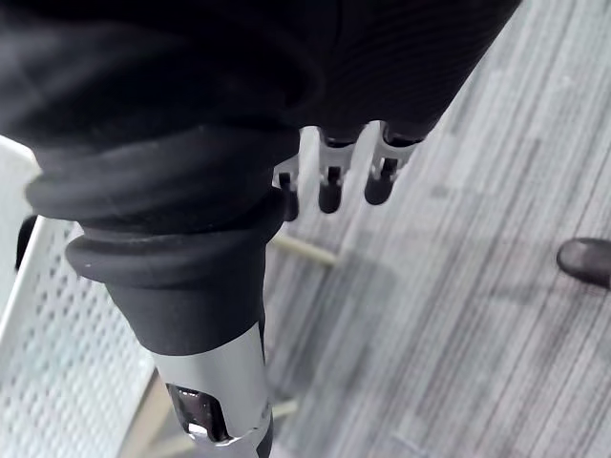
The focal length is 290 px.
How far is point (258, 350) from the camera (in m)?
0.11
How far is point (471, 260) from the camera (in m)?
0.54
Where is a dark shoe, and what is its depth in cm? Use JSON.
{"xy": [584, 260], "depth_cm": 45.4}
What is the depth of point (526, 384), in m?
0.46
